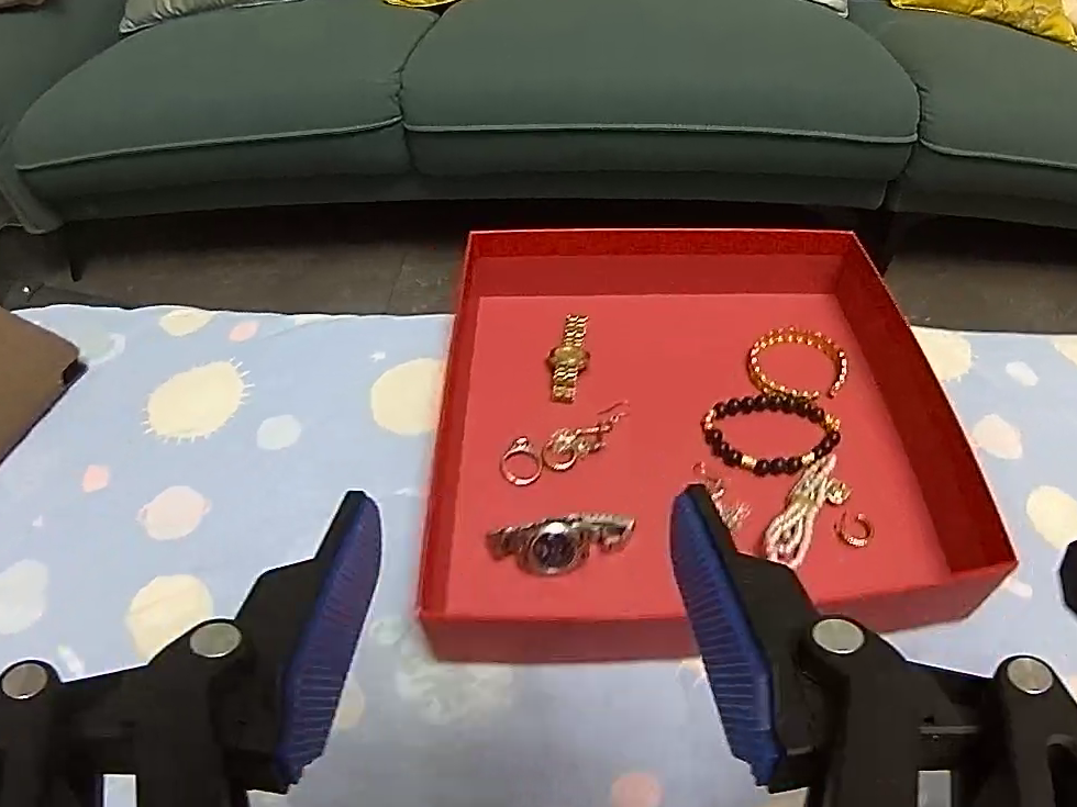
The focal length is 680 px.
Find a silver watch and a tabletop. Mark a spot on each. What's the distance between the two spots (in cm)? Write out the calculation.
Silver watch: at (559, 541), depth ≈ 27.4 cm
Tabletop: at (218, 434), depth ≈ 34.1 cm
Gap across the image ≈ 18.4 cm
Depth gap = 34.1 − 27.4 = 6.7 cm
Distance = √(gap across the image² + depth gap²) = √(18.4² + 6.7²) = 19.6 cm
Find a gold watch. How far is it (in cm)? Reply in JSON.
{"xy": [568, 357], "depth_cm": 36.4}
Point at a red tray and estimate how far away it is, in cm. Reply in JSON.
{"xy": [908, 369], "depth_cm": 31.2}
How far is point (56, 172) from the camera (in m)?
0.87
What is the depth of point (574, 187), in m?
0.88
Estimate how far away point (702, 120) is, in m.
0.79
